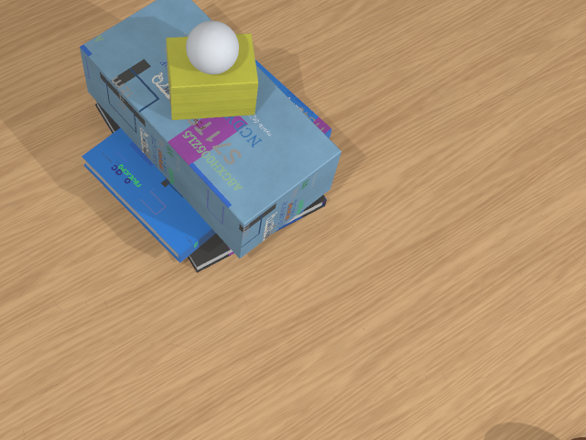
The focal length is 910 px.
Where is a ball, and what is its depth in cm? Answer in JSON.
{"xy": [212, 47], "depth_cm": 71.5}
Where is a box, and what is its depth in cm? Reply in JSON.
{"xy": [211, 154], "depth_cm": 77.7}
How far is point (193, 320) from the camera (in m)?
0.824
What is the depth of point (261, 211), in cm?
75.9
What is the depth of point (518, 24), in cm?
100.9
